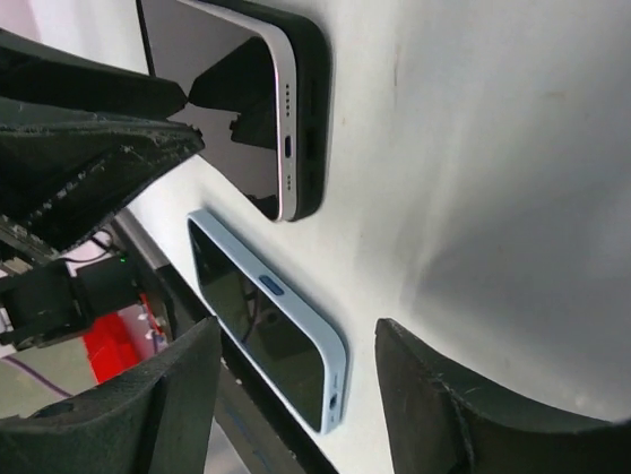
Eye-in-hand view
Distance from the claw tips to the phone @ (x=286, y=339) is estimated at 7.6 centimeters.
